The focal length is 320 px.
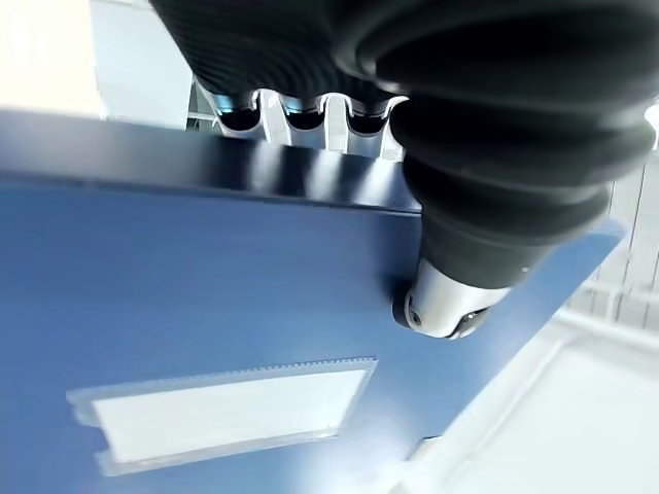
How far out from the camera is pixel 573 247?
0.122 m

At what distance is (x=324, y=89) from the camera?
77mm

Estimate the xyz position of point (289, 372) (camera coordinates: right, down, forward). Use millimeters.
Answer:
(-17, 39, 117)

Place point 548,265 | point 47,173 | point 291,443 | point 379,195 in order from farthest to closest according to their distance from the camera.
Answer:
point 291,443 > point 548,265 > point 379,195 > point 47,173

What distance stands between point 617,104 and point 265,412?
134 millimetres

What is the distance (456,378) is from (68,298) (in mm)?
162

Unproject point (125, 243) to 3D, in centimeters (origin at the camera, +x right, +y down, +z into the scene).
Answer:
(-4.8, -0.5, 7.3)

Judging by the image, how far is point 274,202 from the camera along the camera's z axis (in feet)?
0.252

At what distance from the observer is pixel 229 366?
0.347 feet

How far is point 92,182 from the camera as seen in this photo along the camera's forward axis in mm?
64

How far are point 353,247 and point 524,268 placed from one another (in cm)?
4.3

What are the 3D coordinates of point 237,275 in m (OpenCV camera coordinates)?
(-0.027, 0.003, 0.086)

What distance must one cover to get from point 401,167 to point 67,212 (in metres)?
0.090

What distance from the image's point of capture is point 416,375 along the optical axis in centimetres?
15.3

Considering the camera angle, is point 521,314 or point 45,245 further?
point 521,314

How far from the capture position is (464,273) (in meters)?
0.076

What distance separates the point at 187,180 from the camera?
0.071 metres

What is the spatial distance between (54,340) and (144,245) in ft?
0.122

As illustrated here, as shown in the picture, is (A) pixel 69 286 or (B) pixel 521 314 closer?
(A) pixel 69 286

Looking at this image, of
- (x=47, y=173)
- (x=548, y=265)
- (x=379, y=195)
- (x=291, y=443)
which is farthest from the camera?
(x=291, y=443)

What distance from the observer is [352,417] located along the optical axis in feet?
0.504

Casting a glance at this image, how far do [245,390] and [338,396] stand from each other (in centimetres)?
4.1

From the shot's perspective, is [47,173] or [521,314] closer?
[47,173]
